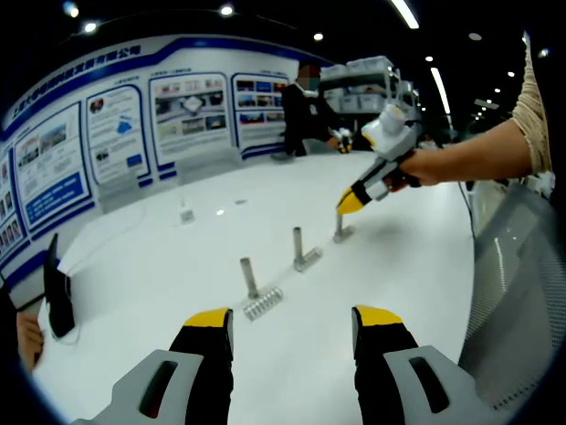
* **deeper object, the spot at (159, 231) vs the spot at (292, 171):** the spot at (292, 171)
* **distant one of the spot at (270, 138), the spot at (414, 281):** the spot at (270, 138)
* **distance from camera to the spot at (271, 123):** 243.9 cm
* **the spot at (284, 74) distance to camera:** 230.5 cm
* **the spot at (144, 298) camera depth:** 22.1 cm
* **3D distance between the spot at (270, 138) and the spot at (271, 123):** 20.7 cm
